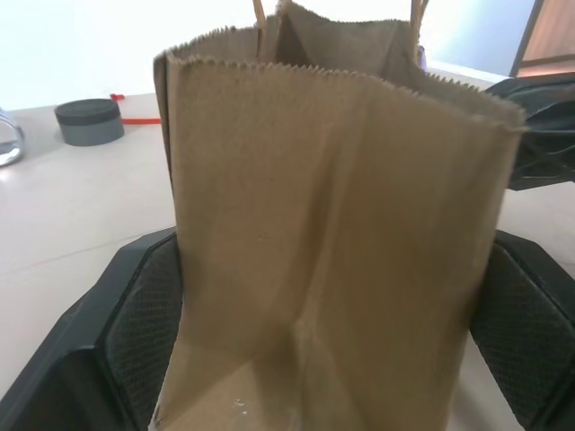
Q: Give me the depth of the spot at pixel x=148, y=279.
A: 68 millimetres
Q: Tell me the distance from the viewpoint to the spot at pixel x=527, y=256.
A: 69 millimetres
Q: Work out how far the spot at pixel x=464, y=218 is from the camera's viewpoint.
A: 66 millimetres
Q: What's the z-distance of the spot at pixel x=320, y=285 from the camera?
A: 101 millimetres
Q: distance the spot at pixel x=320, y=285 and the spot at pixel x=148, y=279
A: 50 millimetres
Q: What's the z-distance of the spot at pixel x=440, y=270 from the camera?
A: 72 millimetres
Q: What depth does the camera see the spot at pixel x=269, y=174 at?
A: 80 millimetres
